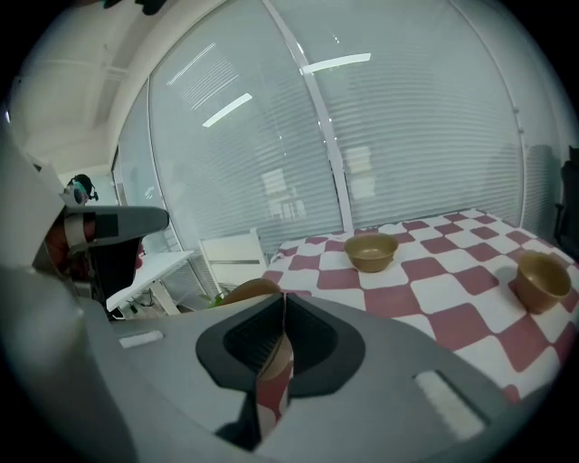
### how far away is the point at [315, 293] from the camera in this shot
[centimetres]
23.5 cm

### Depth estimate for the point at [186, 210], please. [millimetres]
694 mm

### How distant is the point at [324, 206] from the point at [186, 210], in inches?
29.9 in

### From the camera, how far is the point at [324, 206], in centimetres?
47.7 cm

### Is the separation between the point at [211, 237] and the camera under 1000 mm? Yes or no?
yes

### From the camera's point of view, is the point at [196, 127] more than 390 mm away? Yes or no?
yes

